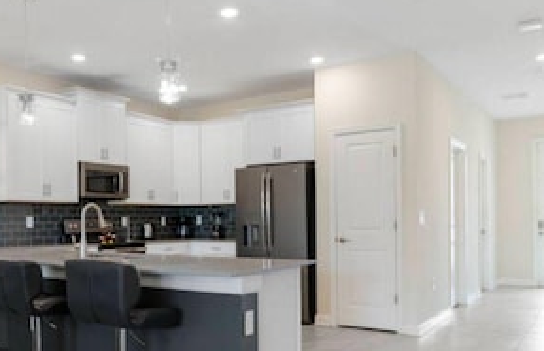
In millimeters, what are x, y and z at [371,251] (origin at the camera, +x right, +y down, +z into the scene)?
(997, 816, 5984)

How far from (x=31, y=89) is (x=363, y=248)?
3.90 m

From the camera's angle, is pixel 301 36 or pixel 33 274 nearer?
pixel 33 274

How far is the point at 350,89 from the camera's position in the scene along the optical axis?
20.4ft

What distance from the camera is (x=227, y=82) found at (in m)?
6.71

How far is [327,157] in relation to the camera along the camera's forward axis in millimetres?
6279

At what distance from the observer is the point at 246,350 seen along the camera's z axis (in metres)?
2.92

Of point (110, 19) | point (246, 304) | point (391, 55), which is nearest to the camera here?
point (246, 304)

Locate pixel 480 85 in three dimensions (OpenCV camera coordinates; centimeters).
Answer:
(255, -108, 762)

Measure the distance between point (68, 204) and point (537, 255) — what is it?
7.86 metres

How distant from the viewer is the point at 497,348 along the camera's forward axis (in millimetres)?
5298

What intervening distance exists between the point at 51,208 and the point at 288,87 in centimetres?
321

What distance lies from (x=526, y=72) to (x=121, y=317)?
19.3ft

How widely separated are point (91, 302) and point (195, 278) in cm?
58

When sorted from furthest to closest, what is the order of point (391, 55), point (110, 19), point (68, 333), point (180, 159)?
point (180, 159)
point (391, 55)
point (110, 19)
point (68, 333)

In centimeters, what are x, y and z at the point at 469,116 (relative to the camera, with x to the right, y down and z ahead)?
(267, -79, 840)

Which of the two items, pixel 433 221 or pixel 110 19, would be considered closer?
pixel 110 19

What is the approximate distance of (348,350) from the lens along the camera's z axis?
16.5ft

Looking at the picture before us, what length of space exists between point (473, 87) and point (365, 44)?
2.69 m

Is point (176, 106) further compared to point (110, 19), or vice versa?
point (176, 106)

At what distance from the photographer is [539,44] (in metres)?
5.90

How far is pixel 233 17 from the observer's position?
4.66 meters

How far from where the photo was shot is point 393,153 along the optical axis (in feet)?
19.4
